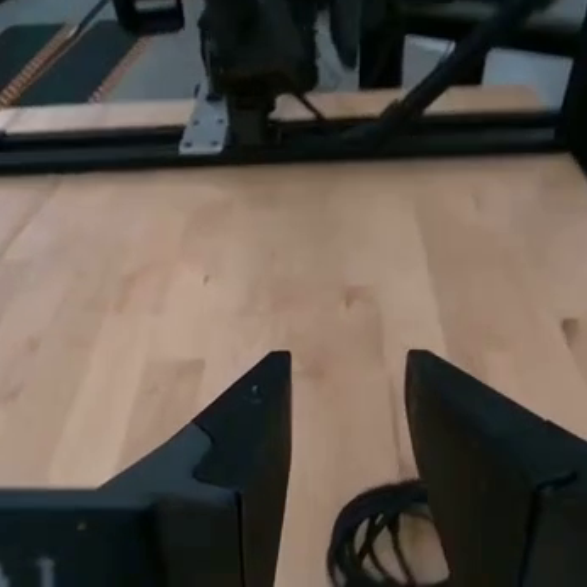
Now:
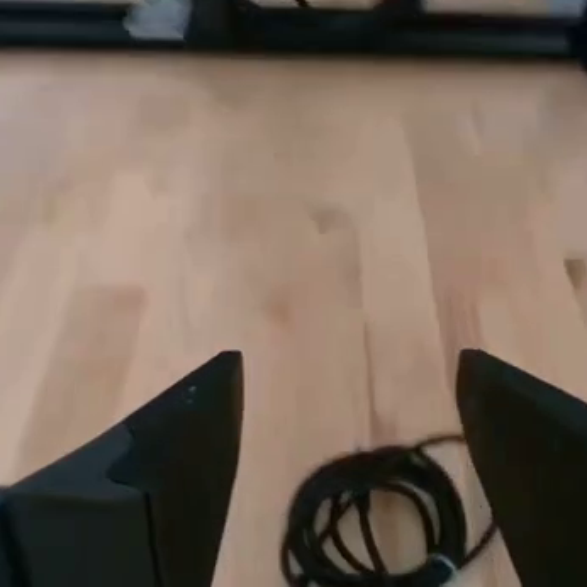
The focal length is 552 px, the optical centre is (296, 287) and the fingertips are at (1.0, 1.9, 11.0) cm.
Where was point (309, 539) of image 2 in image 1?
[350, 556]
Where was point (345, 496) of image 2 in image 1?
[378, 519]
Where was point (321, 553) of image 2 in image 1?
[361, 568]
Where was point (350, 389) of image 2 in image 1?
[379, 437]
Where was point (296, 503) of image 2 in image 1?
[338, 524]
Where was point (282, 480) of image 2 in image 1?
[326, 511]
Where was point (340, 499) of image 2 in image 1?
[374, 522]
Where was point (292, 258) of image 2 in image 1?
[326, 330]
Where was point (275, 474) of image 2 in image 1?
[322, 505]
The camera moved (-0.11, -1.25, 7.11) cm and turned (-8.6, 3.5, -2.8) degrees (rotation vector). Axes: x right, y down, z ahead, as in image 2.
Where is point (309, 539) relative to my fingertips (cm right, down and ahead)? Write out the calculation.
Match in image 1: (350, 556)
Lens distortion: small
With the camera's turn undone = (350, 556) rotated by (8.6, -3.5, 2.8) degrees = (303, 460)
Shift in y = 460 - 539 = -79 px
Pixels from centre = 460 - 287 = 173 px
Depth = (focal length * move down - pixels from centre * move ahead) / shift = (552 * (-1.25) - 173 * 7.11) / (-79) = (-690 - 1230.03) / (-79) = -1920.03 / (-79) = 24.3 cm
Right of the camera = (x - centre x) * depth / focal length = (309 - 296) * 24.3 / 552 = 0.6 cm
Down from the camera = (y - centre y) * depth / focal length = (539 - 287) * 24.3 / 552 = 11.1 cm
From the fingertips = (right, down, depth) - fingertips = (0.6, 11.1, 24.3) - (1.0, 1.9, 11.0) = (-0.4, 9.2, 13.3) cm
Would closing now pinch that exact spot? no
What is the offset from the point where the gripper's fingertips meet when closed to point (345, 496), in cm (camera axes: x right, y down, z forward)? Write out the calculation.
Match in image 1: (378, 519)
Lens distortion: small
With the camera's turn undone = (378, 519) rotated by (8.6, -3.5, 2.8) degrees = (332, 428)
Shift in y = 428 - 496 = -68 px
Pixels from centre = 428 - 287 = 141 px
Depth = (focal length * move down - pixels from centre * move ahead) / shift = (552 * (-1.25) - 141 * 7.11) / (-68) = (-690 - 1002.51) / (-68) = -1692.51 / (-68) = 24.9 cm
Right of the camera = (x - centre x) * depth / focal length = (345 - 296) * 24.9 / 552 = 2.2 cm
Down from the camera = (y - centre y) * depth / focal length = (496 - 287) * 24.9 / 552 = 9.4 cm
From the fingertips = (right, down, depth) - fingertips = (2.2, 9.4, 24.9) - (1.0, 1.9, 11.0) = (1.2, 7.5, 13.9) cm
Would closing now pinch that exact spot? no
